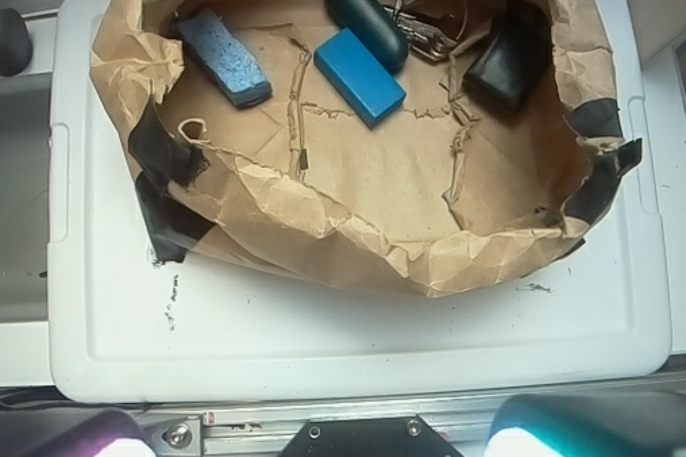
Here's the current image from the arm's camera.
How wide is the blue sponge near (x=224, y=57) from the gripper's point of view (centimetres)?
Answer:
Roughly 2.9 centimetres
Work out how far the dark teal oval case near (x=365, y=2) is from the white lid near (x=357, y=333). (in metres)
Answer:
Roughly 0.213 metres
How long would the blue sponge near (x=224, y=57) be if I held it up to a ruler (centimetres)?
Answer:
Roughly 6.9 centimetres
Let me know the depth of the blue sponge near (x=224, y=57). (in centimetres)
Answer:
Roughly 27.7 centimetres
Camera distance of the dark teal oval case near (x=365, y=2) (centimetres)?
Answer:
Roughly 27.8 centimetres
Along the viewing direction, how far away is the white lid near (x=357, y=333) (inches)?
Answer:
Roughly 11.4 inches
